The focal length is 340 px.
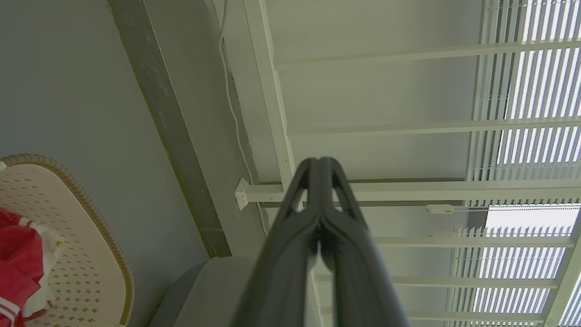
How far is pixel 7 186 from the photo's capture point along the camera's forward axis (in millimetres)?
409

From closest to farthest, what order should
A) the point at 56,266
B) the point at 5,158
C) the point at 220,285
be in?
the point at 5,158 < the point at 56,266 < the point at 220,285

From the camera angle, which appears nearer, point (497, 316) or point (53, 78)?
point (53, 78)

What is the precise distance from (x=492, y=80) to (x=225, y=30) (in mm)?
728

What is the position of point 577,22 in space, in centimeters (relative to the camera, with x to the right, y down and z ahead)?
(63.2, -31.0, 68.6)

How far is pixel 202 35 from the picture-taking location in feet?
2.795

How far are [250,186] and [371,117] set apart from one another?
1.423ft

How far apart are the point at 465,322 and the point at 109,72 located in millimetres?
1371

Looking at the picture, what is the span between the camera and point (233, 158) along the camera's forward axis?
40.23 inches

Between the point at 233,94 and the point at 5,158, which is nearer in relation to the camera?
the point at 5,158

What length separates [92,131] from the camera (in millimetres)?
604

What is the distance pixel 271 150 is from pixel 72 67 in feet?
2.277

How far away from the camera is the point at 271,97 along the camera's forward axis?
32.63 inches

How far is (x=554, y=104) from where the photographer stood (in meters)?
0.775

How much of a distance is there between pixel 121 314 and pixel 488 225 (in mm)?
1004

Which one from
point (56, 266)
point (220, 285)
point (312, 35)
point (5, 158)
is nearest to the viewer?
point (5, 158)

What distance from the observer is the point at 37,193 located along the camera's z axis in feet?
1.361

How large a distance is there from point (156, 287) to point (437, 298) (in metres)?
0.972

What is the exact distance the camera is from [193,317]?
0.649m

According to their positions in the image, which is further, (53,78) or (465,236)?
(465,236)

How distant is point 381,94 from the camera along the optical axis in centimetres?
100.8

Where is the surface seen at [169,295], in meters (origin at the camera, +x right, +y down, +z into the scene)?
(-0.254, 0.277, 0.731)

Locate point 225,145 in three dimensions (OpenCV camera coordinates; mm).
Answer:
(-184, -53, 966)
